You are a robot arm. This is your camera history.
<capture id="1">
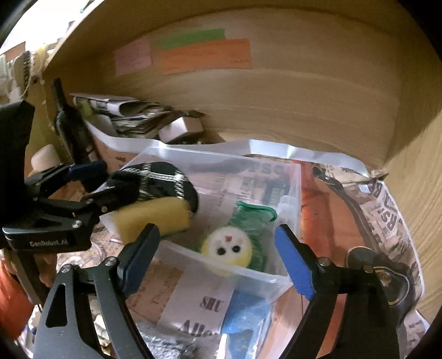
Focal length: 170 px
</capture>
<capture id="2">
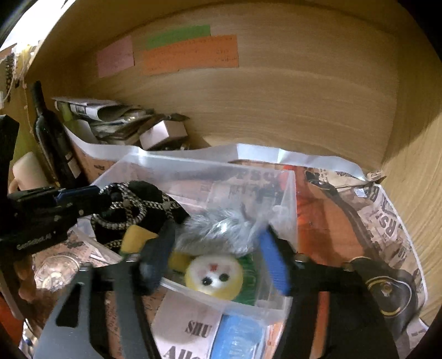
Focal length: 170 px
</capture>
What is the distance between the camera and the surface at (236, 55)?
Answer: About 230 mm.
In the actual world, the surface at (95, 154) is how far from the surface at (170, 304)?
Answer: About 261 mm.
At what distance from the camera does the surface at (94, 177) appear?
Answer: About 288 mm.
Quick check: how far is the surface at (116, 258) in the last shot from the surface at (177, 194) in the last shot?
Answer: About 175 mm.
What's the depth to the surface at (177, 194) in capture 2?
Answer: About 280 mm.
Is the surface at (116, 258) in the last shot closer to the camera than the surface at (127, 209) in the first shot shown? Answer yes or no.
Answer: Yes.
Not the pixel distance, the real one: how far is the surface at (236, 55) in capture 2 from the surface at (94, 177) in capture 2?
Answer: About 360 mm.
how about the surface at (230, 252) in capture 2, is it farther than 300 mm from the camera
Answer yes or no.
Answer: No.
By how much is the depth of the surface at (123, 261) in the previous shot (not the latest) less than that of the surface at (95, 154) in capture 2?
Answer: 172 mm.
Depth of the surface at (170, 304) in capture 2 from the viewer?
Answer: About 140 mm.
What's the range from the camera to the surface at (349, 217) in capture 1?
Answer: About 216 mm.
